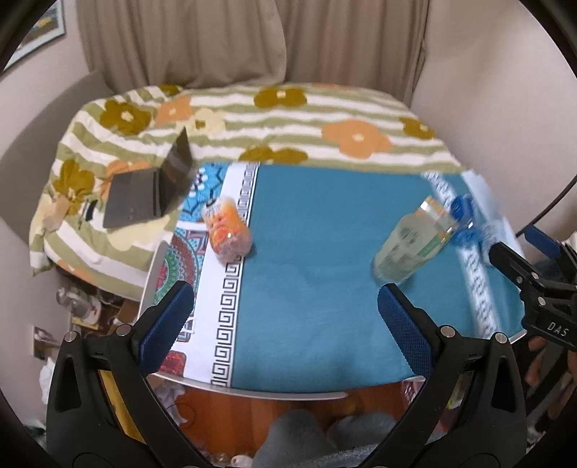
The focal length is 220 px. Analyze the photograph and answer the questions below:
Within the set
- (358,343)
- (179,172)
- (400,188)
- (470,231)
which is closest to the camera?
(358,343)

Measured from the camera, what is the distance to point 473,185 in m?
0.43

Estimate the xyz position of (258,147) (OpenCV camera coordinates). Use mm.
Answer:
(-103, -280, 795)

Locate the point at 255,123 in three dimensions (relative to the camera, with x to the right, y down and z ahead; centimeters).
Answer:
(-13.1, -42.9, 89.1)

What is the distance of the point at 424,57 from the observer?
99.4 centimetres

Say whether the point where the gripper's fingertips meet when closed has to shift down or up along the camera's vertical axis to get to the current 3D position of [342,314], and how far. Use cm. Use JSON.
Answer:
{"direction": "down", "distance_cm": 9.4}

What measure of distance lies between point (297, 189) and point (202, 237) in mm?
192

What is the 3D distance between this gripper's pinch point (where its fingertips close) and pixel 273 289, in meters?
0.18

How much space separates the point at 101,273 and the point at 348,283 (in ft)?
2.50

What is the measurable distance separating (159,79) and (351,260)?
162.0 cm

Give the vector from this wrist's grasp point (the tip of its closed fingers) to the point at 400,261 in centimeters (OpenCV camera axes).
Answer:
(13.8, 1.3, 10.8)

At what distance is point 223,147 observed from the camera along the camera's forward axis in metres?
0.80

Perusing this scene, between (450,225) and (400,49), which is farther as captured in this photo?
(400,49)

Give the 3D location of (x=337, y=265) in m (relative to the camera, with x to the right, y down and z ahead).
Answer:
(0.079, 0.066, 0.326)

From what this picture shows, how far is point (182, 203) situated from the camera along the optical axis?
0.64 meters

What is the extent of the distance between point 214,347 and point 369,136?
35.78 inches

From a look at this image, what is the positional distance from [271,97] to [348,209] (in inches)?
34.66

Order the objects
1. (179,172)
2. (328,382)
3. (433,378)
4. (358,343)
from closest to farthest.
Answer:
(433,378) → (328,382) → (358,343) → (179,172)

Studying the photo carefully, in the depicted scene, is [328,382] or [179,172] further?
[179,172]

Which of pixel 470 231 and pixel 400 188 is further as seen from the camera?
pixel 400 188

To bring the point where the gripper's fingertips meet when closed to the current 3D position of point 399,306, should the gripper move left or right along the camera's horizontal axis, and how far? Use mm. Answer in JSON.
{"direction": "right", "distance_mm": 51}

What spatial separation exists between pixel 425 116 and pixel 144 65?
1.96 metres

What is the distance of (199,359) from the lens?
237 mm

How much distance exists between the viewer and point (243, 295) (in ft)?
0.97

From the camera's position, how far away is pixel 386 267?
264 millimetres

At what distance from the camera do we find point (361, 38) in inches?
40.28

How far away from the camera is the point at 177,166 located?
2.385 feet
